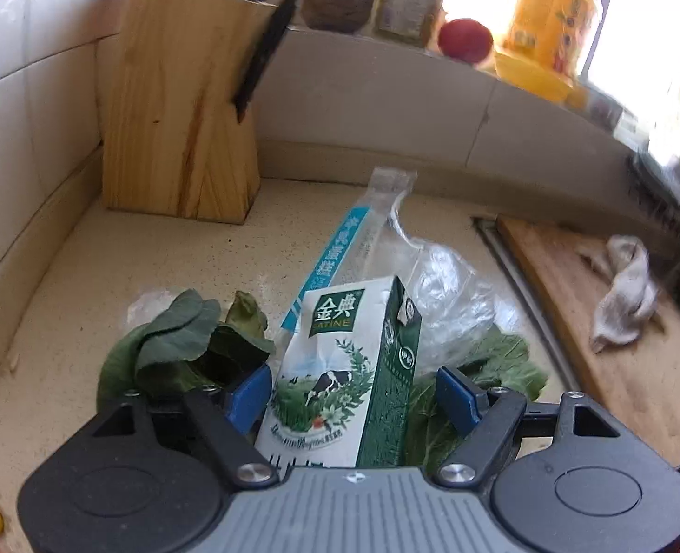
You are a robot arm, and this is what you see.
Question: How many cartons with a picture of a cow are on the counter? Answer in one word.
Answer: One

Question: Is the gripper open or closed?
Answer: The gripper is open.

Question: For my depth test, please say which of point (132, 67) and the green milk carton located at (346, 376) is the farther object.
Answer: Point (132, 67) is the farther one.

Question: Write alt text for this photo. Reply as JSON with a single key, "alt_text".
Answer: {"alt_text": "A gripper reaching toward a carton, green leaves and clear plastic packaging on a beige kitchen counter, with a wooden block behind them and a cutting board to the right."}

Question: What's the z-distance of point (603, 417) from the camera? I need it in cm. A rough figure will do.
Answer: The depth is 7 cm.

